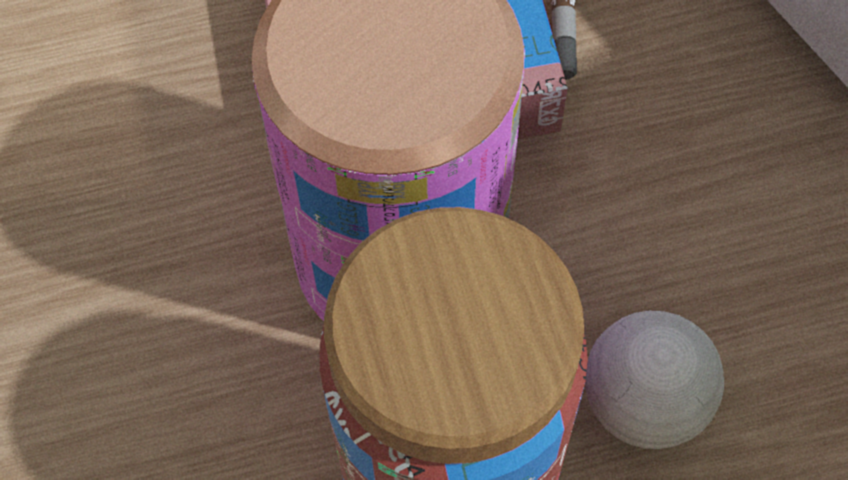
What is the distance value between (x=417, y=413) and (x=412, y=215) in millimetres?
47

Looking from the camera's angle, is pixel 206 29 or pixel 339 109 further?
pixel 206 29

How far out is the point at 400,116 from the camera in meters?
0.326

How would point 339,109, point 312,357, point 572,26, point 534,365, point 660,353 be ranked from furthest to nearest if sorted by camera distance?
point 572,26, point 312,357, point 660,353, point 339,109, point 534,365

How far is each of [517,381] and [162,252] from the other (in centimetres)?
18.7

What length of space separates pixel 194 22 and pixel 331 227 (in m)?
0.156

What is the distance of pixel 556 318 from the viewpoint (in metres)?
0.300

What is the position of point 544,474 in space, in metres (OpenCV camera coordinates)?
(0.028, 0.055, 0.330)

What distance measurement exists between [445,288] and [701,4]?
0.225 metres

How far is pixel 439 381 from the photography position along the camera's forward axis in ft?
0.963

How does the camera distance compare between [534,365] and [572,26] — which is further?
[572,26]

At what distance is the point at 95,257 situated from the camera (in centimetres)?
44.6

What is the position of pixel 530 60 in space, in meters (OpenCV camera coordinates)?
(0.034, -0.057, 0.443)

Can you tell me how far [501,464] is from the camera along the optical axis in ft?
0.999

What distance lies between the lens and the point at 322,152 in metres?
0.326

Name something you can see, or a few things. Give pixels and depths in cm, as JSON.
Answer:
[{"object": "can", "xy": [384, 117], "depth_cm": 32.6}]

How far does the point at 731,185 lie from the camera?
455 millimetres

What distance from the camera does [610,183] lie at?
0.456 meters
